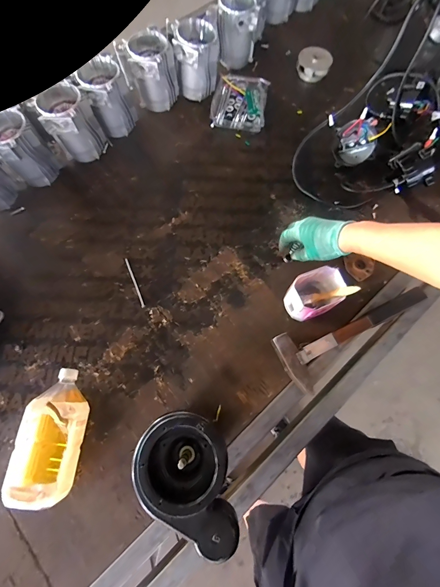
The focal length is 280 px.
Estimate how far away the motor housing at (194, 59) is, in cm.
73.4
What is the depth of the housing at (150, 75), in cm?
72.4
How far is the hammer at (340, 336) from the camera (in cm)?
56.5
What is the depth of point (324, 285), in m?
0.512
